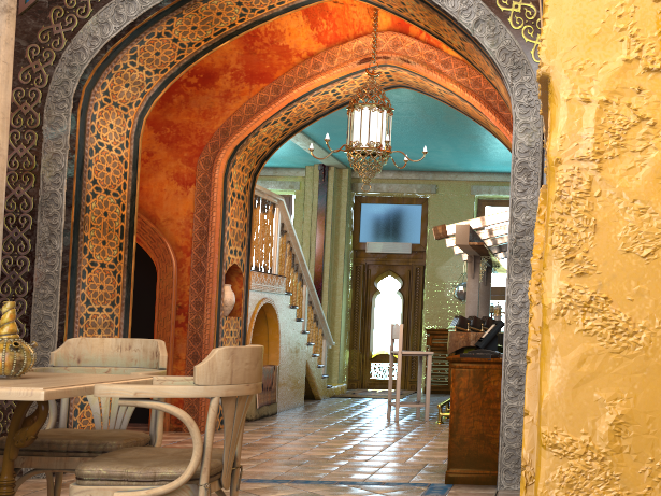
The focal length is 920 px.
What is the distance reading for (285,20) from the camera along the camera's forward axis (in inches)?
440

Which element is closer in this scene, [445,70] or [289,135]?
[445,70]

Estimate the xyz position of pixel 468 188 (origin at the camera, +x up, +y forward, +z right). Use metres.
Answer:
(1.21, 18.51, 2.73)

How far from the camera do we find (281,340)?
45.2 ft

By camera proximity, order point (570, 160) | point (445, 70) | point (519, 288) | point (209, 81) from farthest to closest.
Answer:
point (209, 81) > point (445, 70) > point (519, 288) > point (570, 160)

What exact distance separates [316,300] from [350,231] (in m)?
3.68

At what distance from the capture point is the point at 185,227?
11.5 meters

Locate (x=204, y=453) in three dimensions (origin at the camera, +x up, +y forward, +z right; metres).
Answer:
(-0.87, 4.05, -0.50)

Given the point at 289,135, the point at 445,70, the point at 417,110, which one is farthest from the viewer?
the point at 417,110

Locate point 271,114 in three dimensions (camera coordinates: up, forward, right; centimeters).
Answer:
(155, 1134, -66)

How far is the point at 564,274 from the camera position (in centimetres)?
160

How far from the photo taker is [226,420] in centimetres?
418

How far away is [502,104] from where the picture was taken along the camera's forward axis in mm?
10670

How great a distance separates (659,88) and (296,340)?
13.1 meters

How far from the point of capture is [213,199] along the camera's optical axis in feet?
37.2

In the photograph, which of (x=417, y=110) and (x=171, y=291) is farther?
(x=417, y=110)

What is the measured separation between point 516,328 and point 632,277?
5710 millimetres

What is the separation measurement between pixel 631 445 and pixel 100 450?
12.5 ft

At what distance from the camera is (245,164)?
11985mm

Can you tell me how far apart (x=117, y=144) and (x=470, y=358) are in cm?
384

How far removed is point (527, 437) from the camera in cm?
167

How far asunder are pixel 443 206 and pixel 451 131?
3.90 meters

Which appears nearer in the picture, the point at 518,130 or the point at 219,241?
the point at 518,130
